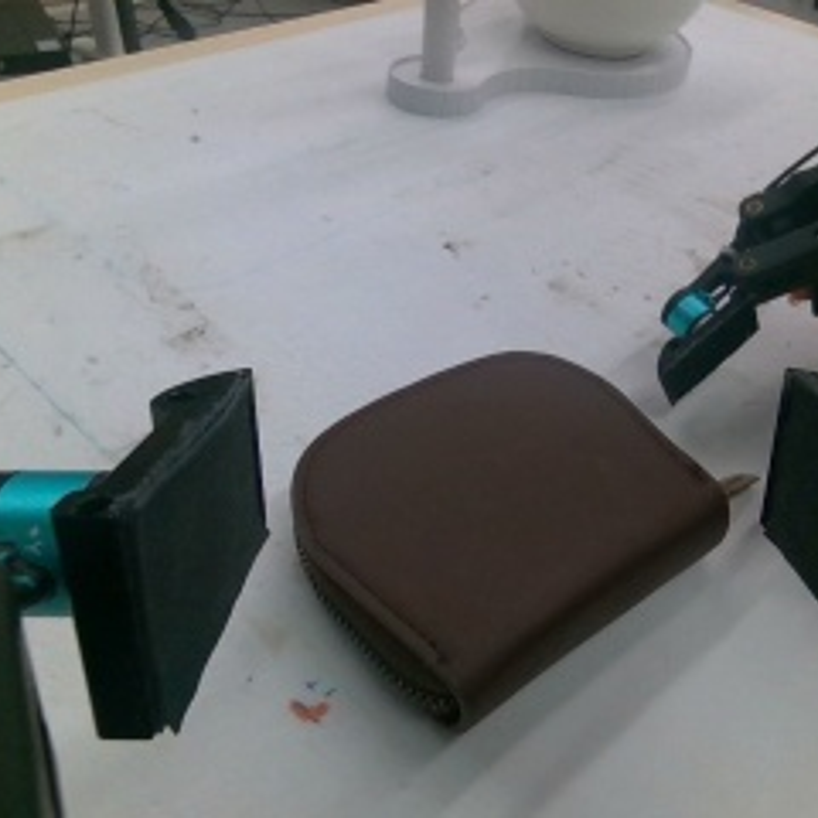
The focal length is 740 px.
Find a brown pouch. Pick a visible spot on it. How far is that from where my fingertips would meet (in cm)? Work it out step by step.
Where the fingertips would meet: pixel (513, 458), depth ≈ 11.4 cm
Brown pouch: pixel (502, 502), depth ≈ 19.3 cm
Ahead = object depth - fingertip depth = 19.3 - 11.4 = 7.9 cm
Right of the fingertips ≈ 0.4 cm
Down from the fingertips ≈ 1.7 cm
Distance = √(ahead² + right² + down²) = √(7.9² + 0.4² + 1.7²) = 8.1 cm
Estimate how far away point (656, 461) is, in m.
0.21
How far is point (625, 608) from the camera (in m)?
0.19
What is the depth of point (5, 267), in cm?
28.8
